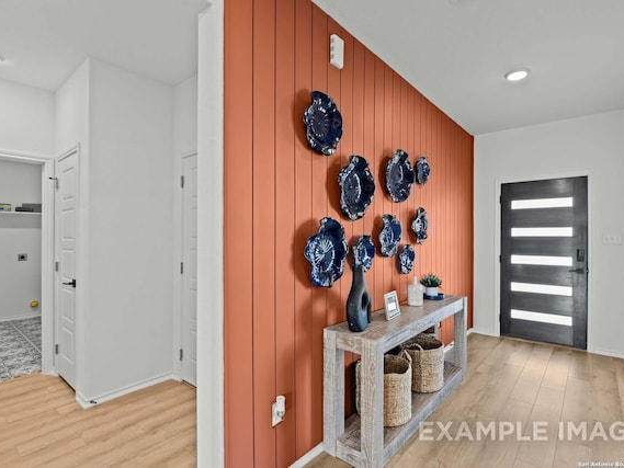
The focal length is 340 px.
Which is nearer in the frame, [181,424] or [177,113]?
[181,424]

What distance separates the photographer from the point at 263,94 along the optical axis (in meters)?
1.67

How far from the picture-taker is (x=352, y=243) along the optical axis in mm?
2214

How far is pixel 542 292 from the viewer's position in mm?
3908

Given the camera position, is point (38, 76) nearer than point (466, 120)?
Yes

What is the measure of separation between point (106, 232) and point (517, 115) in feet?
13.8

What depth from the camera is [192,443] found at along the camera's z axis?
6.95 feet

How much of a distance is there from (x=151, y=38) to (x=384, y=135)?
1.78 m

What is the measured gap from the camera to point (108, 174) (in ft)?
9.08

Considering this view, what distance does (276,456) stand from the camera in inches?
67.6

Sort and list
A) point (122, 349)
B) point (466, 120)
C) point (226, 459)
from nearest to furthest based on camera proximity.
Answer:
point (226, 459) → point (122, 349) → point (466, 120)

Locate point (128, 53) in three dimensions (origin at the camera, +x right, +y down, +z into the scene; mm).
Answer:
(-1371, -1358, 2583)

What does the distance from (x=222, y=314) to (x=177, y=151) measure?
84.5 inches

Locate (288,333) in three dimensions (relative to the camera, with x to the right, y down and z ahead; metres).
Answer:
(-0.12, 0.53, 1.80)

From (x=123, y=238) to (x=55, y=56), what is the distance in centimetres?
146

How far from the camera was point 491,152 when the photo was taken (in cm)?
429

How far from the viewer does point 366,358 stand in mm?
1760

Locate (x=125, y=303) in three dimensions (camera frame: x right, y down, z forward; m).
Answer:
(-1.54, 0.57, 2.85)

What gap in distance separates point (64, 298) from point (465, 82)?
3.99 meters

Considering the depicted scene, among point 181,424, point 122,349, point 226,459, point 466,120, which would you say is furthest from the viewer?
point 466,120

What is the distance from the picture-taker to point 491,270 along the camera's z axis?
168 inches

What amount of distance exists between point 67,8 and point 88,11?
115 mm

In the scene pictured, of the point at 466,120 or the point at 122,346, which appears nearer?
the point at 122,346
